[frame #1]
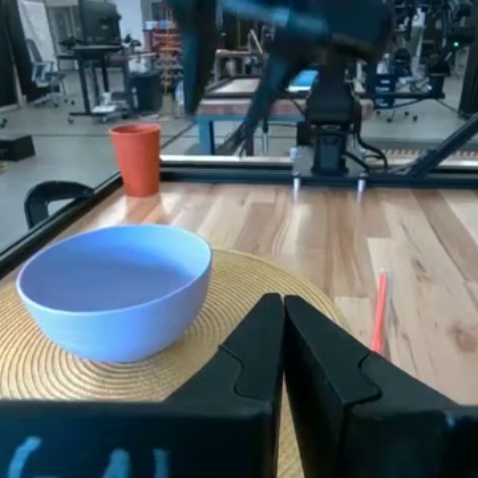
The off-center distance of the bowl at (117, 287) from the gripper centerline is 13.4 cm to the left.
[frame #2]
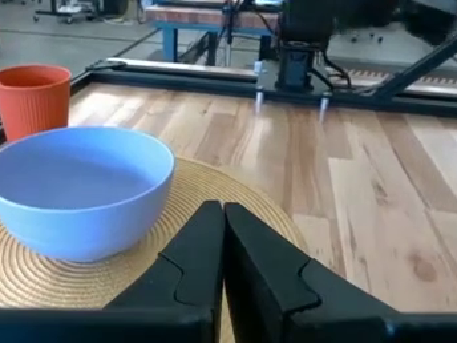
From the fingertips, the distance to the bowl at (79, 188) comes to 31.5 cm.
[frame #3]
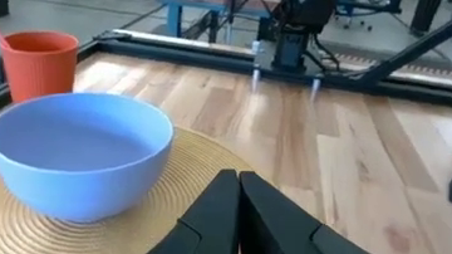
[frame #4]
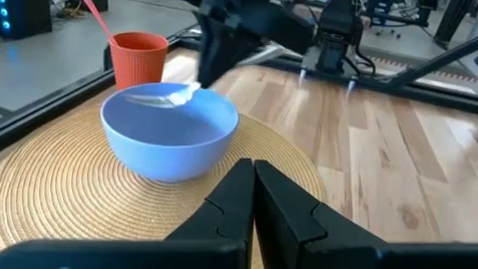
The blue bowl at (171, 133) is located 31.8 cm from the end effector's fingertips.
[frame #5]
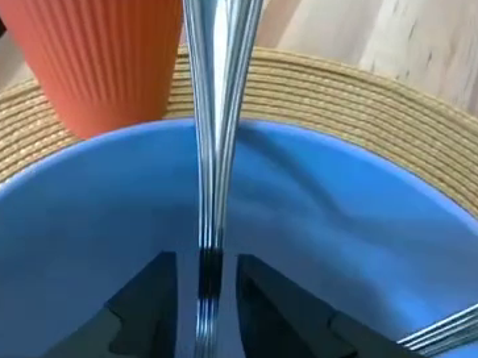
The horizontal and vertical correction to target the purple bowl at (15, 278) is 5.5 cm to the left and 0.5 cm down.
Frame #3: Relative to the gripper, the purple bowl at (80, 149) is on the left.
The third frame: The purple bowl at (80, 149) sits 39.9 cm from the camera.
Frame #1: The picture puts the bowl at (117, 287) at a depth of 39.8 cm.
